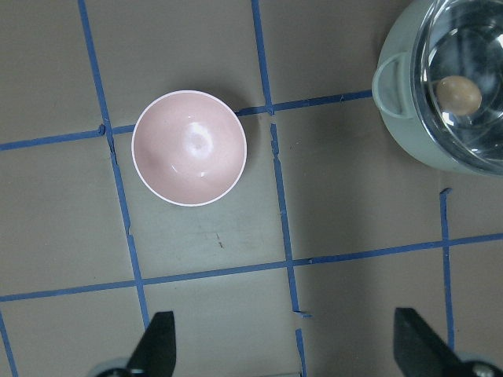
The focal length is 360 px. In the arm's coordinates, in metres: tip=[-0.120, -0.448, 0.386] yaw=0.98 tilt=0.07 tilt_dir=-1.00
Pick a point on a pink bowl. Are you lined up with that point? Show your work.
Pink bowl: pixel (189, 147)
Going straight down, the gripper lands at: (269, 183)
Offset right in the picture: about -0.117 m
Offset up in the picture: about 0.056 m
Picture right, in the arm's axes = (cos(yaw), sin(yaw)) = (cos(0.98), sin(0.98)) = (0.557, 0.830)
Picture up, in the arm's axes = (-sin(yaw), cos(yaw)) = (-0.830, 0.557)
Move = offset right * picture right + offset up * picture up = -0.117 * (0.557, 0.830) + 0.056 * (-0.830, 0.557) = (-0.112, -0.066) m
Goal = tip + move = (-0.120, -0.448) + (-0.112, -0.066) = (-0.232, -0.514) m
Distance to move = sqrt((-0.112)^2 + (-0.066)^2) = 0.130 m
Lined up (within 0.02 m)? 0.130 >= 0.02, so no
